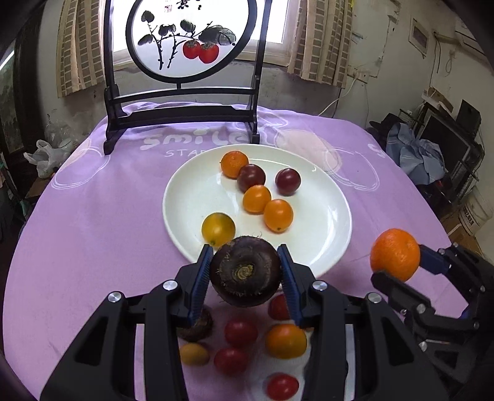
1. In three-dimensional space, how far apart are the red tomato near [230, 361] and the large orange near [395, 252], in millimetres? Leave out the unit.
154
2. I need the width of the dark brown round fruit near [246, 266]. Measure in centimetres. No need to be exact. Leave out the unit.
4
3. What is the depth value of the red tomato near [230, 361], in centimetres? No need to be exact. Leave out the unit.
12
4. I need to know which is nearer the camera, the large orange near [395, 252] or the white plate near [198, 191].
large orange
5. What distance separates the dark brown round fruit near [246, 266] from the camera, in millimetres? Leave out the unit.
101
